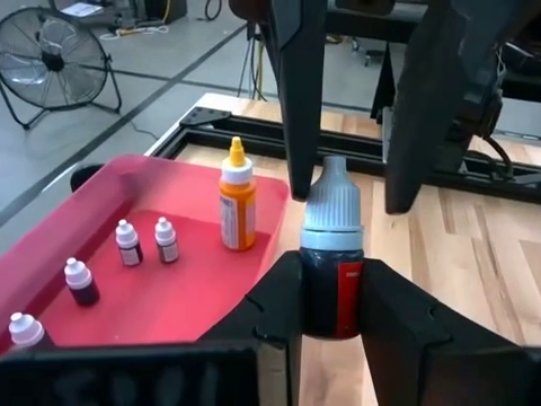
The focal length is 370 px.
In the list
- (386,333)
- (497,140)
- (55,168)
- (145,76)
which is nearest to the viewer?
(386,333)

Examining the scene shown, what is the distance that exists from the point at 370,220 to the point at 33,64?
2.44 meters

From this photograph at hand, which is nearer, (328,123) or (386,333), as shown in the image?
(386,333)

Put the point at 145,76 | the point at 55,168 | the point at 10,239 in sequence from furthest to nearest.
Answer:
the point at 145,76 → the point at 55,168 → the point at 10,239

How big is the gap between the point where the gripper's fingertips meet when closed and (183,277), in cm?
27.0

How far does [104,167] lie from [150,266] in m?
0.11

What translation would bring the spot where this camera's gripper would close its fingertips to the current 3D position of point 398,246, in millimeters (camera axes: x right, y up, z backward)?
(123, -28, -286)

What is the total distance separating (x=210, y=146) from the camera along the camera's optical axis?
53.9cm

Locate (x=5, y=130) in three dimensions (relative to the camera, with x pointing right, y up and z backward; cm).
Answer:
(-152.5, 41.9, -222.4)

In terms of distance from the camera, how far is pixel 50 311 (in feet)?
1.04

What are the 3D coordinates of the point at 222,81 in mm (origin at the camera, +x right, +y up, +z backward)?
(-380, 978, -2993)

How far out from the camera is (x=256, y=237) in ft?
1.30

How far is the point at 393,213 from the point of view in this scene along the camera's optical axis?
9.4cm

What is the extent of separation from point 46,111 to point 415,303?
2763 millimetres

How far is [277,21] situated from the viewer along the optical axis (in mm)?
93

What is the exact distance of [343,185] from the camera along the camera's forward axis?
0.326ft

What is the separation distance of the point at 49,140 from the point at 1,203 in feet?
1.82

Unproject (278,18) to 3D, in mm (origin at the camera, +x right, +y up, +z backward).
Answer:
(2, 47, -93)

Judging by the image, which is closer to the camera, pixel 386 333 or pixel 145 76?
pixel 386 333

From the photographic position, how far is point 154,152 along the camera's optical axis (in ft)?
1.60

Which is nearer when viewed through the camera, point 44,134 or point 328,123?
point 328,123

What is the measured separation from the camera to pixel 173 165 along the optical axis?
386 millimetres

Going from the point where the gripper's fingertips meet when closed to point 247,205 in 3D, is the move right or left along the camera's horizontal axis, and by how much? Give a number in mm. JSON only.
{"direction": "left", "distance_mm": 40}

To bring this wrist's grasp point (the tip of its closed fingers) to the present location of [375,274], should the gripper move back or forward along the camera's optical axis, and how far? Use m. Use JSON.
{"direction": "back", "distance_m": 0.019}

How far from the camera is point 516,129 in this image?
245.9 centimetres

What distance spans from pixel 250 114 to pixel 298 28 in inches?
21.23

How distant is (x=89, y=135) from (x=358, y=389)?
2321 mm
